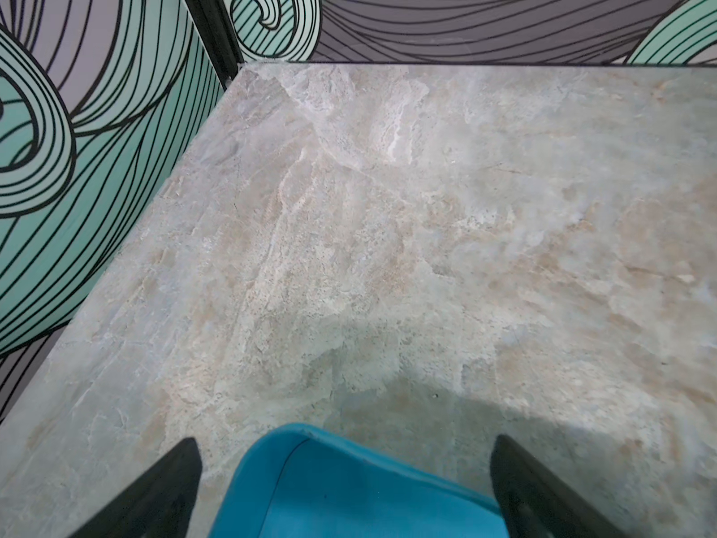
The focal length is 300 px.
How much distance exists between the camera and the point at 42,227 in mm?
230

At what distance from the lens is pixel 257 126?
300 mm

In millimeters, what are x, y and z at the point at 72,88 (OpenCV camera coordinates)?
(-235, -138, 240)

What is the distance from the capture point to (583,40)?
1.048 ft

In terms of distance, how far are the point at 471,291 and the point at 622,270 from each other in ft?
0.301

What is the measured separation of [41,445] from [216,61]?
1.337 feet

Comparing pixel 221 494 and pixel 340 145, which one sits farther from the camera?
pixel 340 145

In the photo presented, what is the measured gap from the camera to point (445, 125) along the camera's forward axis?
0.904 feet

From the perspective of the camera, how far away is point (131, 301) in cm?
21.1

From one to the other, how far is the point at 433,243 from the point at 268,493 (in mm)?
167

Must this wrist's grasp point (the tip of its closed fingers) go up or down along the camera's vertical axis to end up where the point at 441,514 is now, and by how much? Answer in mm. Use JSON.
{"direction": "down", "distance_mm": 51}

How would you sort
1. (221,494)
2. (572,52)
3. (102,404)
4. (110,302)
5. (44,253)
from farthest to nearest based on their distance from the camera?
(572,52) → (44,253) → (110,302) → (102,404) → (221,494)

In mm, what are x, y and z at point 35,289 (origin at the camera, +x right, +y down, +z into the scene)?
(-259, 15, 229)

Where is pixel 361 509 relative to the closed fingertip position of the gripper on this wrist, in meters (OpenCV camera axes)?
(0.006, 0.052, 0.047)

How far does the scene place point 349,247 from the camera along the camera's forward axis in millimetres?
218

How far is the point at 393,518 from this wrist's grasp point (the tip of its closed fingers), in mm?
73

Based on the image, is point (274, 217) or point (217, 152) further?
point (217, 152)

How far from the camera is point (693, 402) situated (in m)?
0.155

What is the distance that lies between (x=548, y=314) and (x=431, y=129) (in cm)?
17.5

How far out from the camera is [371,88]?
1.030ft

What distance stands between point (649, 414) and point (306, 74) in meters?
0.385

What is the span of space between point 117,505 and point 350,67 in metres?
0.379

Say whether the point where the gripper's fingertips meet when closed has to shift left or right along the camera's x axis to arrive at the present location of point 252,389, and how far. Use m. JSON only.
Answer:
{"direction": "left", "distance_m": 0.057}

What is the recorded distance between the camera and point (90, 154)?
25.8cm

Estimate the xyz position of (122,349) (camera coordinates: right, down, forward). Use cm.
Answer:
(-15.7, 5.0, 19.3)

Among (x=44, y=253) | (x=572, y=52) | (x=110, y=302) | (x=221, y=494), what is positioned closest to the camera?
(x=221, y=494)

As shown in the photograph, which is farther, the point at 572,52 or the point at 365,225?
the point at 572,52
